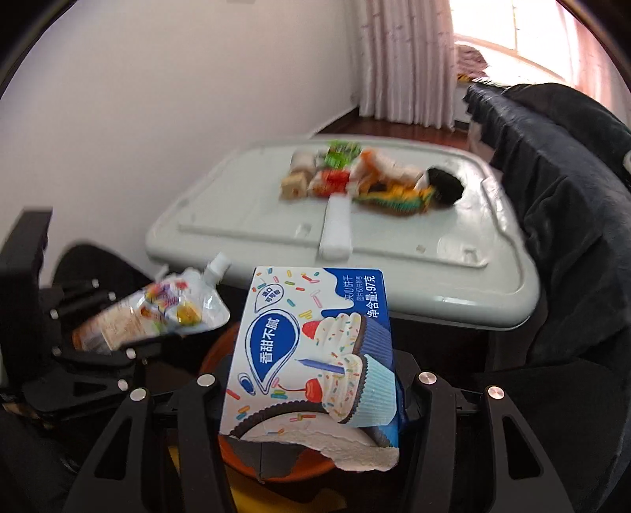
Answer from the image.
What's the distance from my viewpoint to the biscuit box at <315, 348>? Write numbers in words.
eight centimetres

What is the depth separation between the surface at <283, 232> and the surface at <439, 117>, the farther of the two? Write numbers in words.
one hundred seventeen centimetres

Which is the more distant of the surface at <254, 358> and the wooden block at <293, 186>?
the wooden block at <293, 186>

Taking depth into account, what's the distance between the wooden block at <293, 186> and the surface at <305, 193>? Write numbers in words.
two centimetres

